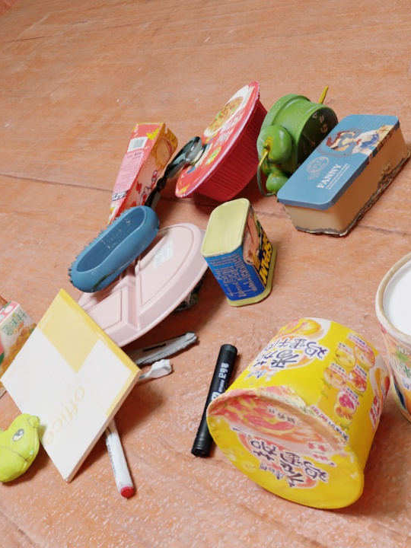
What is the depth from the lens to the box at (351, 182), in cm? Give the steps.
Edge pixels: (395, 116), (298, 230)
Real size parallel to the image plane ≈ 18.5 cm
Size in the image = sqrt((395 - 298)^2 + (230 - 116)^2) = 150 px
Focal length ≈ 700 px
Depth = focal length * real size / size in the image = 700 * 18.5 / 150 = 86.3 cm
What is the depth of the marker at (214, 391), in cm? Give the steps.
Edge pixels: (231, 345), (199, 457)
Real size parallel to the image plane ≈ 12.0 cm
Size in the image = sqrt((231 - 199)^2 + (457 - 345)^2) = 116 px
Depth = focal length * real size / size in the image = 700 * 12.0 / 116 = 72.4 cm
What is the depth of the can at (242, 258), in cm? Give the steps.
Edge pixels: (215, 208), (263, 299)
Real size parallel to the image plane ≈ 12.2 cm
Size in the image = sqrt((263 - 215)^2 + (299 - 208)^2) = 103 px
Depth = focal length * real size / size in the image = 700 * 12.2 / 103 = 82.9 cm
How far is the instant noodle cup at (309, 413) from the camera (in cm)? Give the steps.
Edge pixels: (377, 350), (253, 481)
Real size parallel to the image plane ≈ 15.3 cm
Size in the image = sqrt((377 - 253)^2 + (481 - 350)^2) = 180 px
Depth = focal length * real size / size in the image = 700 * 15.3 / 180 = 59.5 cm
